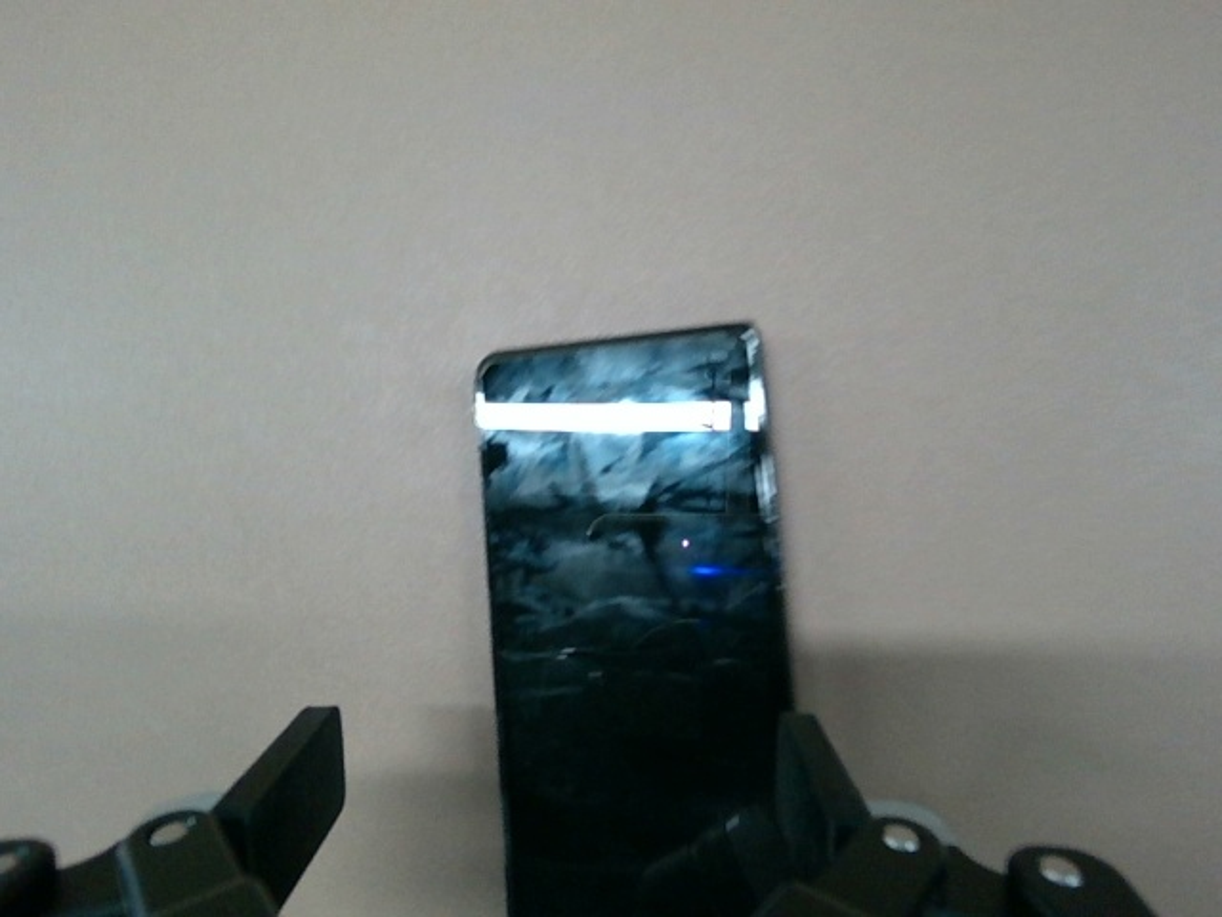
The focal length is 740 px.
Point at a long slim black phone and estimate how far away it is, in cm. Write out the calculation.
Pixel: (642, 658)
Endpoints: (619, 338), (653, 859)
Size in the image = √((653 - 619)² + (859 - 338)²) = 522 px
Actual size ≈ 12.6 cm
Depth = focal length · actual size / size in the image = 740 · 12.6 / 522 = 17.9 cm
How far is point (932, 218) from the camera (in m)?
0.185
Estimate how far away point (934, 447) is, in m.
0.181
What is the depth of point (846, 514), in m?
0.182
